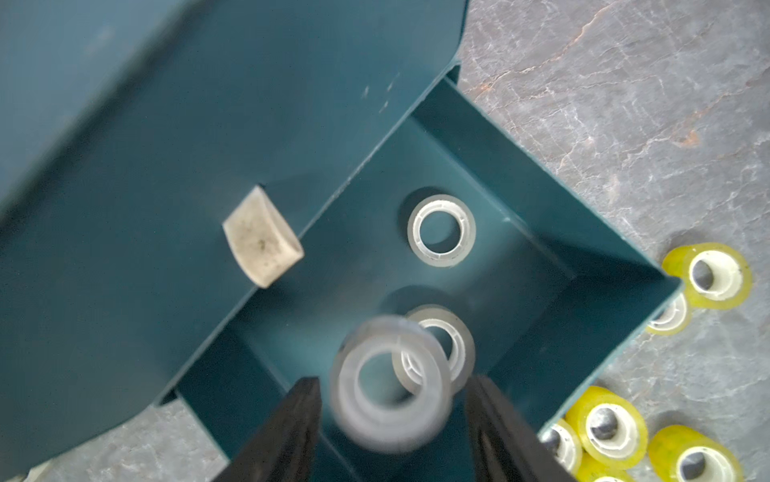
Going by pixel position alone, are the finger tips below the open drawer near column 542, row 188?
Yes.
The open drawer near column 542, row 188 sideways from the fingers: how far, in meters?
Estimate: 0.073 m to the right.
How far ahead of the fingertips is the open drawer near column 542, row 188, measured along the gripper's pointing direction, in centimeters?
Looks like 6.3 cm.
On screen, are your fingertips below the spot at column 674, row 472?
No.
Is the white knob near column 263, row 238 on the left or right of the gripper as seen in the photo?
Left, that's it.
